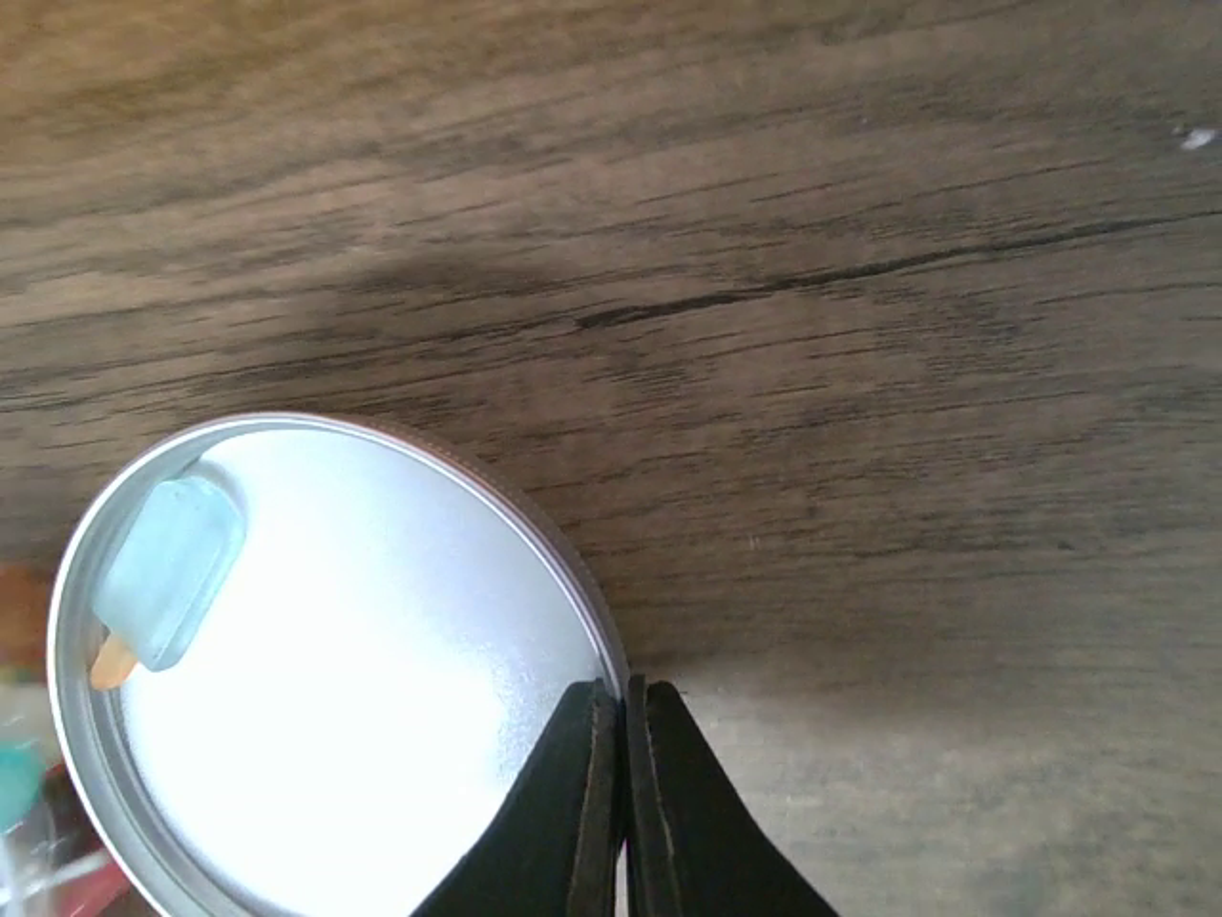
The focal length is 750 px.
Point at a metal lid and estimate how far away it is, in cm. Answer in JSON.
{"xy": [340, 730], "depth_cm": 11.3}
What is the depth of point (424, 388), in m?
0.120
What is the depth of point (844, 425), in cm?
10.6
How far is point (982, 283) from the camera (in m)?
0.100
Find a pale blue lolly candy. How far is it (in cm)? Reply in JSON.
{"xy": [176, 554], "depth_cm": 11.0}
